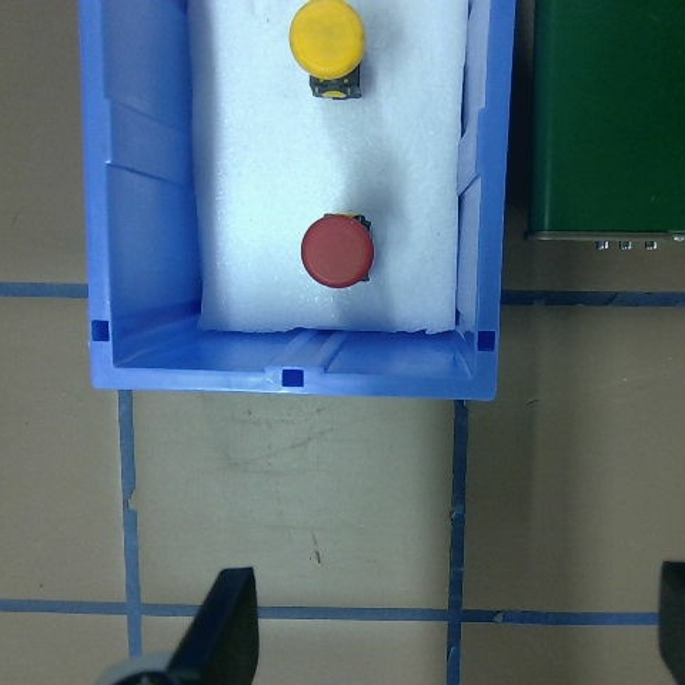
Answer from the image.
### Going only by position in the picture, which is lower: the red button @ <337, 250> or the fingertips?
The fingertips

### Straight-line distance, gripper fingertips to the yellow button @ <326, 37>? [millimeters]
277 mm

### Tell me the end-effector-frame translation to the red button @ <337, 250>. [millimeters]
Left by 47 mm, up by 85 mm, forward by 194 mm

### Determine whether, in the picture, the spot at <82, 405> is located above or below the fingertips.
Above

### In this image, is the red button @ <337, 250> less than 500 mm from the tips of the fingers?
Yes

